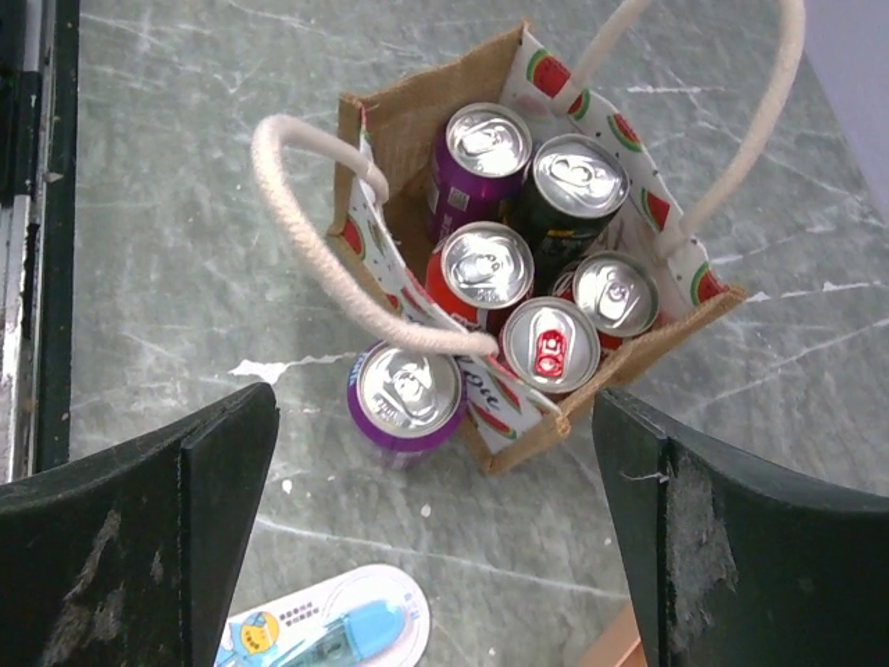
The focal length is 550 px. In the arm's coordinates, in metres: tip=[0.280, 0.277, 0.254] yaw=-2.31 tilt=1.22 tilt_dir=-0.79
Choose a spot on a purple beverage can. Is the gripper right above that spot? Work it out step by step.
Purple beverage can: at (406, 396)
Going straight down, the gripper lands at: (408, 452)
Gap right in the image ≈ -0.002 m
Gap up in the image ≈ 0.026 m
Image right, in the arm's axes = (cos(yaw), sin(yaw)) = (cos(-2.31), sin(-2.31)) = (-0.674, -0.739)
Image up, in the arm's axes = (-sin(yaw), cos(yaw)) = (0.739, -0.674)
Move = gap right × image right + gap up × image up = -0.002 × (-0.674, -0.739) + 0.026 × (0.739, -0.674) = (0.021, -0.016) m
Target = tip + move = (0.280, 0.277) + (0.021, -0.016) = (0.301, 0.261) m
Distance to move = √(0.021² + (-0.016)²) = 0.026 m
Lined up (within 0.02 m)? 0.026 ≥ 0.02, so no
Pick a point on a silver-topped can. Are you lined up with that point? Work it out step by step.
Silver-topped can: at (550, 350)
Going straight down, the gripper lands at: (408, 452)
Gap right in the image ≈ 0.068 m
Gap up in the image ≈ 0.049 m
Image right, in the arm's axes = (cos(yaw), sin(yaw)) = (cos(-2.31), sin(-2.31)) = (-0.674, -0.739)
Image up, in the arm's axes = (-sin(yaw), cos(yaw)) = (0.739, -0.674)
Move = gap right × image right + gap up × image up = 0.068 × (-0.674, -0.739) + 0.049 × (0.739, -0.674) = (-0.010, -0.083) m
Target = tip + move = (0.280, 0.277) + (-0.010, -0.083) = (0.270, 0.194) m
Distance to move = √((-0.010)² + (-0.083)²) = 0.084 m
Lined up (within 0.02 m)? 0.084 ≥ 0.02, so no
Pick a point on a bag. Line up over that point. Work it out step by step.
Bag: at (384, 232)
Going straight down, the gripper lands at: (408, 452)
Gap right in the image ≈ -0.019 m
Gap up in the image ≈ 0.103 m
Image right, in the arm's axes = (cos(yaw), sin(yaw)) = (cos(-2.31), sin(-2.31)) = (-0.674, -0.739)
Image up, in the arm's axes = (-sin(yaw), cos(yaw)) = (0.739, -0.674)
Move = gap right × image right + gap up × image up = -0.019 × (-0.674, -0.739) + 0.103 × (0.739, -0.674) = (0.089, -0.055) m
Target = tip + move = (0.280, 0.277) + (0.089, -0.055) = (0.369, 0.222) m
Distance to move = √(0.089² + (-0.055)²) = 0.105 m
Lined up before moving (within 0.02 m)? 0.105 ≥ 0.02, so no
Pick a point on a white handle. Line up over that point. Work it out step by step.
White handle: at (275, 132)
Going straight down, the gripper lands at: (408, 452)
Gap right in the image ≈ -0.059 m
Gap up in the image ≈ 0.094 m
Image right, in the arm's axes = (cos(yaw), sin(yaw)) = (cos(-2.31), sin(-2.31)) = (-0.674, -0.739)
Image up, in the arm's axes = (-sin(yaw), cos(yaw)) = (0.739, -0.674)
Move = gap right × image right + gap up × image up = -0.059 × (-0.674, -0.739) + 0.094 × (0.739, -0.674) = (0.109, -0.020) m
Target = tip + move = (0.280, 0.277) + (0.109, -0.020) = (0.389, 0.257) m
Distance to move = √(0.109² + (-0.020)²) = 0.111 m
Lined up before moving (within 0.02 m)? 0.111 ≥ 0.02, so no
